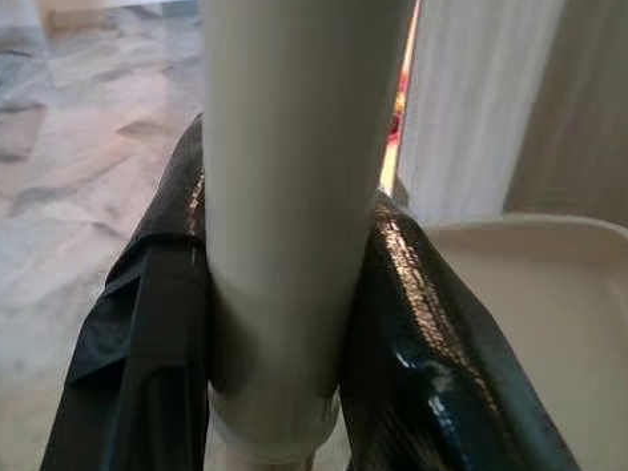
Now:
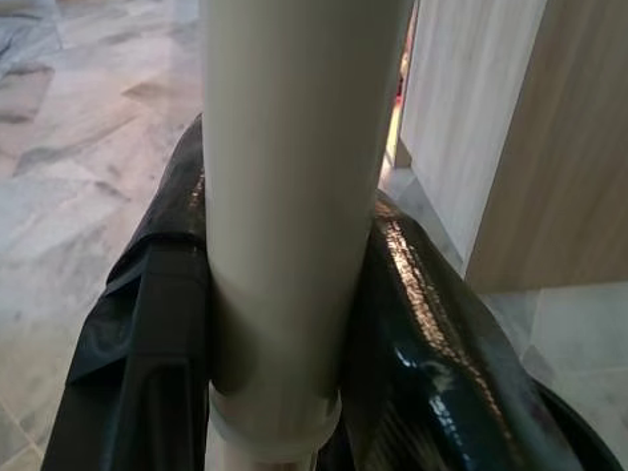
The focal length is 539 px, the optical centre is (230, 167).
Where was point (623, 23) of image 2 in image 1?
[620, 69]
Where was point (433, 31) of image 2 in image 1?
[431, 72]
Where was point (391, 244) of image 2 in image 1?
on the gripper
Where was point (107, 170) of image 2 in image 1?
[104, 211]
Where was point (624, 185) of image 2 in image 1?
[624, 223]
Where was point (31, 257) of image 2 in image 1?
[29, 302]
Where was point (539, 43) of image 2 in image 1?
[542, 88]
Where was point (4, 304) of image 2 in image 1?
[3, 352]
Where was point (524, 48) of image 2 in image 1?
[528, 93]
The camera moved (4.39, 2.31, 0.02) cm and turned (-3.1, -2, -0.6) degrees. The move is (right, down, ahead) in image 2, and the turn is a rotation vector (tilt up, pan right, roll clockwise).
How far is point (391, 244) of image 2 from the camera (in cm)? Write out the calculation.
Match in image 1: it moves with the camera, so can't triangulate
Depth by eye ≈ 6.3 cm
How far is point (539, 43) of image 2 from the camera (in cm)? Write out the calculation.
Match in image 1: (542, 88)
Lens distortion: small
Without the rotation = (542, 88) rotated by (3.1, 2, 0.6) degrees = (572, 59)
Disparity in x = 572 − 539 = 33 px
Pixels from centre = 572 − 230 = 342 px
Depth = (focal length × move right − pixels from centre × move ahead) ÷ disparity = (539 × 4.39 − 342 × 0.02) ÷ 33 = (2366.21 − 6.84) ÷ 33 = 2359.37 ÷ 33 = 71.5 cm
